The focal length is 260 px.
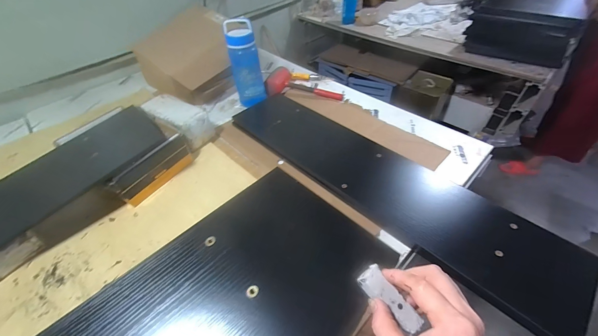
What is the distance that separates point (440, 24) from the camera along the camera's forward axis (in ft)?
4.868

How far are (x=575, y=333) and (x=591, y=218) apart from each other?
6.248ft

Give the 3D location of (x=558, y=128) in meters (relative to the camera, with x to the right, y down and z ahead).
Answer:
(1.645, -0.249, 1.673)

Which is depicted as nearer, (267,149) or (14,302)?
(14,302)

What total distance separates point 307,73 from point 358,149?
21.35 inches

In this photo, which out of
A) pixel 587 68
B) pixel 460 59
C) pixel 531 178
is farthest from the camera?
pixel 531 178

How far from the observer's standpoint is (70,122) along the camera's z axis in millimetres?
942

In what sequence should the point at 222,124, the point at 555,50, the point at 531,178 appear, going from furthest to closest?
the point at 531,178
the point at 555,50
the point at 222,124

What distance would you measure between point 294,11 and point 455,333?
6.258 ft

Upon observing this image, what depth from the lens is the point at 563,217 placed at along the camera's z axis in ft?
5.481

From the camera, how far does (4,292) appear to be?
555mm

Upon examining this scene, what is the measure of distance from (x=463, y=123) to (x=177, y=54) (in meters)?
1.756

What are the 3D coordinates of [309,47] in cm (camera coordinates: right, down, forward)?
(7.4, -87.5, 191.7)

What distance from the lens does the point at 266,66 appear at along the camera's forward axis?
1.253m

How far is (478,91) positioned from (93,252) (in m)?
2.043

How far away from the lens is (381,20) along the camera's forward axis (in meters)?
1.557

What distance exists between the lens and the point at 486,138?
5.319ft

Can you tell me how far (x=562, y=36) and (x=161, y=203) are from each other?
1.554 metres

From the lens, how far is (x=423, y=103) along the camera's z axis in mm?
1543

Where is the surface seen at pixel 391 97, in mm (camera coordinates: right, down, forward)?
(592, -449, 1687)

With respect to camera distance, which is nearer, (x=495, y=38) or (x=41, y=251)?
(x=41, y=251)

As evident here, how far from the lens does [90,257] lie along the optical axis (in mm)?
593

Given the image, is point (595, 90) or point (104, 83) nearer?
point (104, 83)
